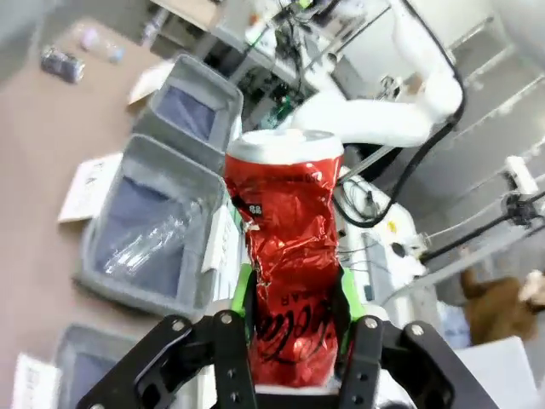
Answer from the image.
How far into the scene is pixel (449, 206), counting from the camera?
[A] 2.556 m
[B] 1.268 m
A
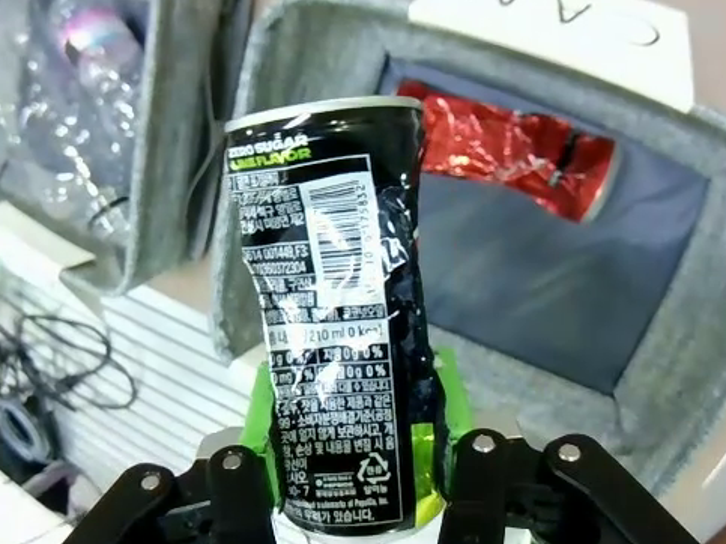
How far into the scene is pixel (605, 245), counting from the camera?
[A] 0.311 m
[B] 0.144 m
A
